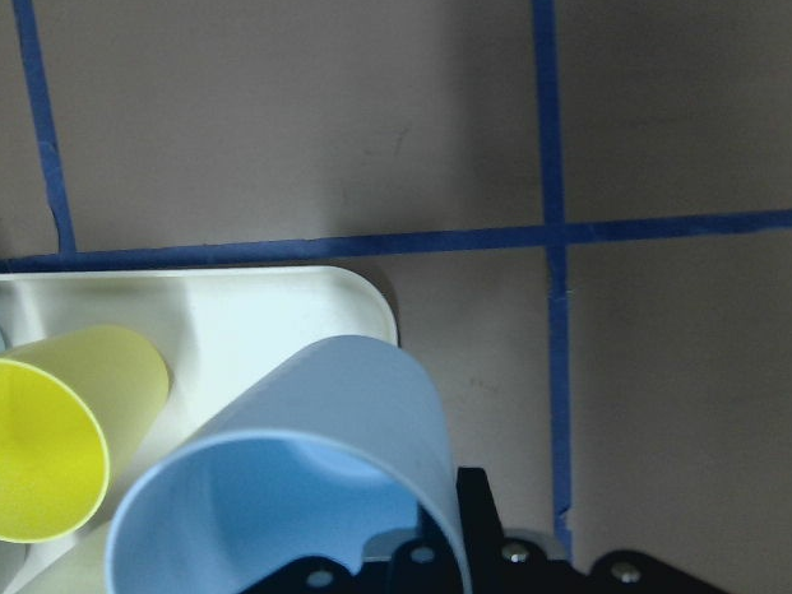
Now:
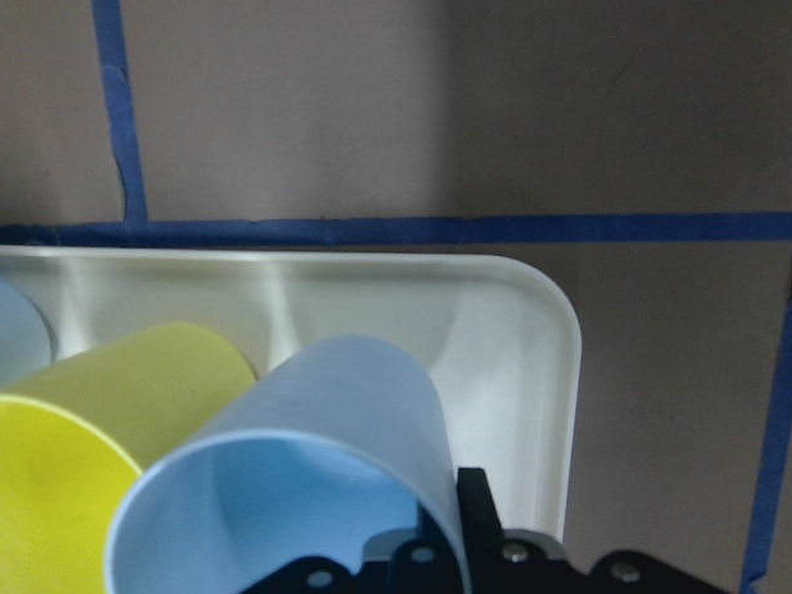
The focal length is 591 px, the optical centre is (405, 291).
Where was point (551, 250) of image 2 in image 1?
[372, 261]
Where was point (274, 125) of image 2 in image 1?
[165, 179]
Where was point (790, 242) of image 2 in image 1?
[542, 247]
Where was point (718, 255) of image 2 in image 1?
[493, 259]
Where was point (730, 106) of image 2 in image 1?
[485, 152]
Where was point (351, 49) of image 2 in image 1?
[215, 123]
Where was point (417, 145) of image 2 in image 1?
[268, 189]
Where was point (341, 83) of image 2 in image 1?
[210, 147]
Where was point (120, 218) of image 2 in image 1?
[55, 251]
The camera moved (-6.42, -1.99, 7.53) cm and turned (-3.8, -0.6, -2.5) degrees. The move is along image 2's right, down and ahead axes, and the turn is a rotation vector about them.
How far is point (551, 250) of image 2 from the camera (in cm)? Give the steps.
Match in image 1: (372, 261)
Lens distortion: small
With the camera's turn undone = (372, 261) rotated by (3.8, 0.6, 2.5) degrees = (380, 220)
Disparity in x = 380 - 551 = -171 px
Pixels from centre = 380 - 405 = -25 px
Depth = (focal length * move right - pixels from centre * move ahead) / disparity = (591 * (-6.42) - (-25) * 7.53) / (-171) = (-3794.22 - (-188.25)) / (-171) = -3605.97 / (-171) = 21.1 cm
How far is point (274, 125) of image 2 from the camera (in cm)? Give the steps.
Match in image 1: (165, 179)
Lens distortion: small
With the camera's turn undone = (165, 179) rotated by (3.8, 0.6, 2.5) degrees = (175, 128)
Disparity in x = 175 - 274 = -99 px
Pixels from centre = 175 - 405 = -230 px
Depth = (focal length * move right - pixels from centre * move ahead) / disparity = (591 * (-6.42) - (-230) * 7.53) / (-99) = (-3794.22 - (-1731.9)) / (-99) = -2062.32 / (-99) = 20.8 cm
